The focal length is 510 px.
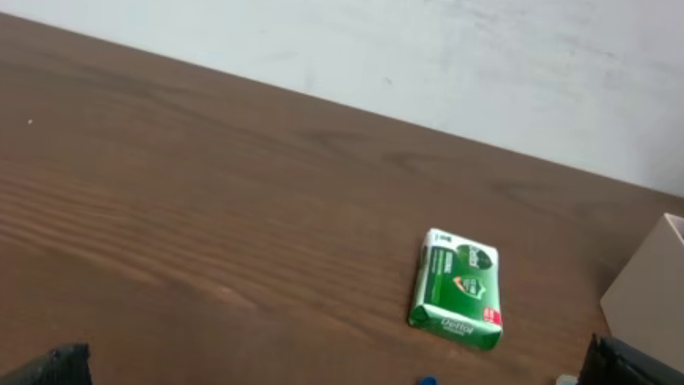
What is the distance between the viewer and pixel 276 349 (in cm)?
30.1

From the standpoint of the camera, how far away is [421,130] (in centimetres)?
61.7

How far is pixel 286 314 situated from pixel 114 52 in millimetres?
416

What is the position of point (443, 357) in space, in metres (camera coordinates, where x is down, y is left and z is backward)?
(0.105, -0.065, -0.330)

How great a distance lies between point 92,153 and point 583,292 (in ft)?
1.380

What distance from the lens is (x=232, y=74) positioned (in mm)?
612

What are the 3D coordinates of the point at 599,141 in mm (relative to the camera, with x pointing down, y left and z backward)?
(-61, -307, -616)

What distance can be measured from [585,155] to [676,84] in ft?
0.394

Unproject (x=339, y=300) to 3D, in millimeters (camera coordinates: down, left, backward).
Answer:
(73, 2, -348)

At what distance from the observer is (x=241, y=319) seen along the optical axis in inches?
12.30

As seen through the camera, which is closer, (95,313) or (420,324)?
(95,313)

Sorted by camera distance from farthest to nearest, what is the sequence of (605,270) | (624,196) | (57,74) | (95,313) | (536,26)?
(624,196), (536,26), (57,74), (605,270), (95,313)

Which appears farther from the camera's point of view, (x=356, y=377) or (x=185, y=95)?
(x=185, y=95)

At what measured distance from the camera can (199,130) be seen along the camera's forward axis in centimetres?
48.7

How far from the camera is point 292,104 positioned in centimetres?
58.5

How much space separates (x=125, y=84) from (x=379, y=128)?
279mm

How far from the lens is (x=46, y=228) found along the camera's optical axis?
33.2cm

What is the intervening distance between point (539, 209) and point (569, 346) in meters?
0.189

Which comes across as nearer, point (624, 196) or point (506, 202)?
point (506, 202)

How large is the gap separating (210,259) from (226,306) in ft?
0.143

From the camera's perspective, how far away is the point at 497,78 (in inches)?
23.09

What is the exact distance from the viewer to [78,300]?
29.2 cm

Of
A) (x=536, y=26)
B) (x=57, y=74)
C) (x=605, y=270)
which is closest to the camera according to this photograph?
(x=605, y=270)
